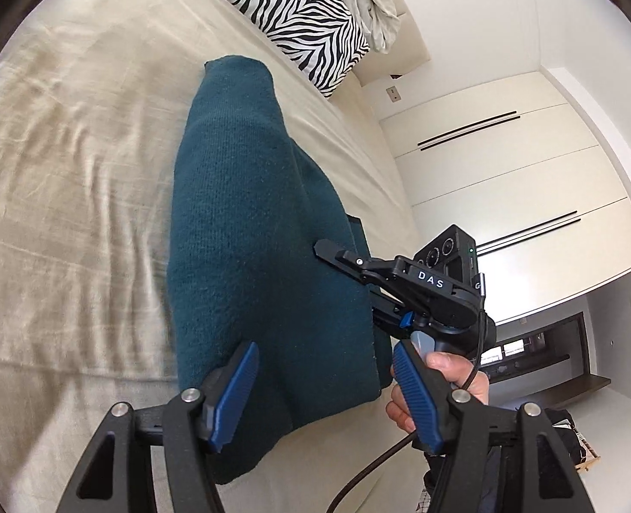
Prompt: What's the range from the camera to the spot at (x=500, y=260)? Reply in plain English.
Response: Looking through the camera, the spot at (x=500, y=260) is about 148 centimetres away.

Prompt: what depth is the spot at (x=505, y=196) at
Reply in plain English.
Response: The distance between the lens and the spot at (x=505, y=196) is 151 centimetres.

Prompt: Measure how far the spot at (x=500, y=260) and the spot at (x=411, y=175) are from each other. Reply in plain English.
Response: The 3D distance between the spot at (x=500, y=260) and the spot at (x=411, y=175) comes to 98 centimetres.

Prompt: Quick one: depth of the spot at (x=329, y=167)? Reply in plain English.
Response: In camera coordinates, the spot at (x=329, y=167) has a depth of 44 centimetres.

